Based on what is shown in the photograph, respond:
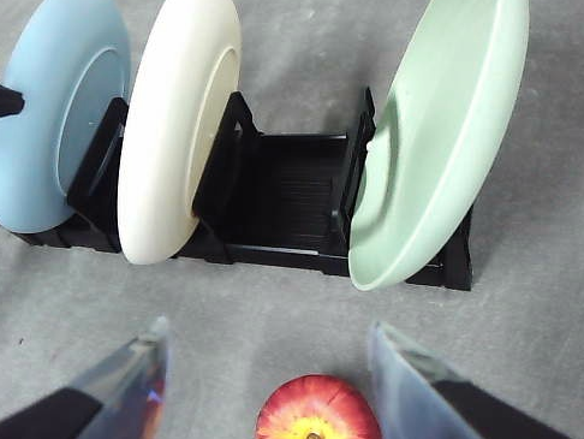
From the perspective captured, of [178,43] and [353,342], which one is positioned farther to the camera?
[353,342]

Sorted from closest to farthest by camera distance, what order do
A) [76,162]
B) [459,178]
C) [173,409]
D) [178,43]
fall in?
1. [459,178]
2. [178,43]
3. [173,409]
4. [76,162]

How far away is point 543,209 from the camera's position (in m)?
0.37

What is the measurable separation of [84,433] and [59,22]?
338 mm

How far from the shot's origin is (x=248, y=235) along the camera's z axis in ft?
1.40

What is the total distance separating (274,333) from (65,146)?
0.20 meters

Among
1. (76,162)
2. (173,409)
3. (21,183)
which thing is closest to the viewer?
(21,183)

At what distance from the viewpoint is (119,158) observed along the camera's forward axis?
467mm

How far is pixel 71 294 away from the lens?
0.47 metres

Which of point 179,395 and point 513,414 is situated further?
point 179,395

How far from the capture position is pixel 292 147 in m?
0.45

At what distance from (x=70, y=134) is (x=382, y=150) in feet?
0.75

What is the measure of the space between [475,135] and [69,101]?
0.28m

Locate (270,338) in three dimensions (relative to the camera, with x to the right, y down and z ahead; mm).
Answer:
(-15, 85, 386)

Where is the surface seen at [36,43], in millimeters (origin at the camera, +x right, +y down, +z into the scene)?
(-159, -110, 337)

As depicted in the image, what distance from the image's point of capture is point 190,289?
428 millimetres

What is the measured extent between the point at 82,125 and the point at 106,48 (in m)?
0.06

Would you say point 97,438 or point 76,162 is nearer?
point 97,438

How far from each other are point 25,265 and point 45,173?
0.552 feet

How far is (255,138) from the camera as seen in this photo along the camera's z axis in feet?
1.49

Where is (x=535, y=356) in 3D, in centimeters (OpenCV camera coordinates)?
(14.3, 8.1, 32.5)

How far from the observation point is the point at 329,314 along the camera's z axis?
0.38 metres

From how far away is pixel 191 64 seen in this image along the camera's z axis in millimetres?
292
